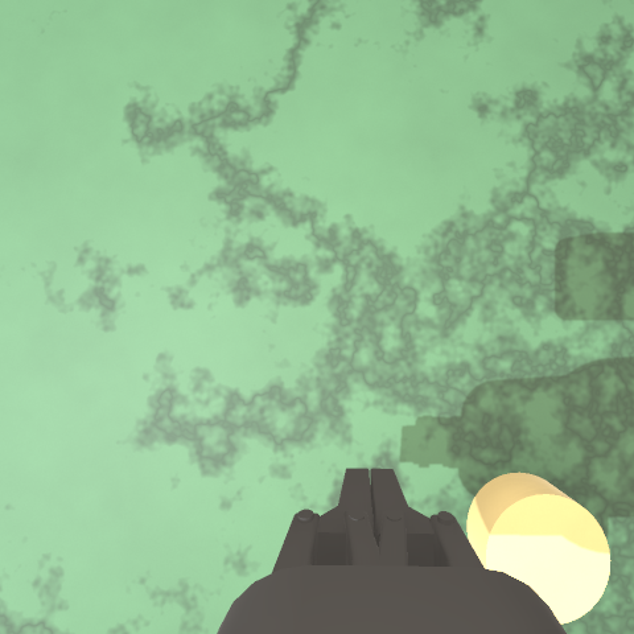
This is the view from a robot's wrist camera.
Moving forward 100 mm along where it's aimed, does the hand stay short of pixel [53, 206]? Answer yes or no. No
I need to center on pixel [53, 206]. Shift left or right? Left
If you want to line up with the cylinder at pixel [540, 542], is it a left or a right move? Right
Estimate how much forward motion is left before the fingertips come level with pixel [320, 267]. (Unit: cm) 5.4 cm
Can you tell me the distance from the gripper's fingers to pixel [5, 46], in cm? 30.9 cm
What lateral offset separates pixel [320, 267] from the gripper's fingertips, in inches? Left: 1.0 in
